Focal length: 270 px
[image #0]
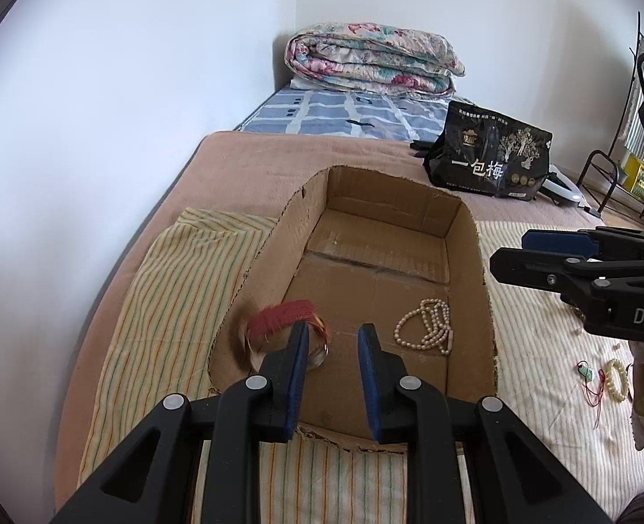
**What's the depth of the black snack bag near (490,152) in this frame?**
0.359 meters

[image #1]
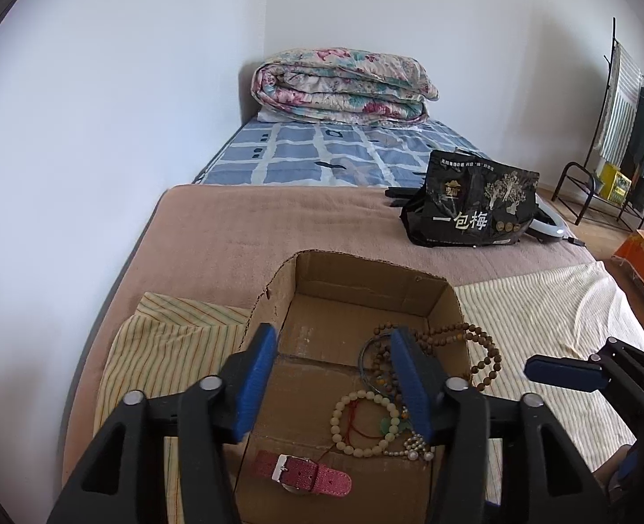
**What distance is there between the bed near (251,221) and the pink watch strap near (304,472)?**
0.354 meters

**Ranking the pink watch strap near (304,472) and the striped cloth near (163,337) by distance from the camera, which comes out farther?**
the striped cloth

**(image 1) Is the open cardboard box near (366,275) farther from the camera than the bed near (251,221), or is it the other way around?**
the bed

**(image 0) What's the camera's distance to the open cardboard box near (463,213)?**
0.261 meters

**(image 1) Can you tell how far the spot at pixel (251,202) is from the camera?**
0.449 meters

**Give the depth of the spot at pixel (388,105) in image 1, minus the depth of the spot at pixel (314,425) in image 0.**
0.772 meters

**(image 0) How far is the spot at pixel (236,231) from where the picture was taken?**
0.301 meters

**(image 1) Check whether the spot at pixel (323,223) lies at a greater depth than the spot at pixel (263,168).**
nope

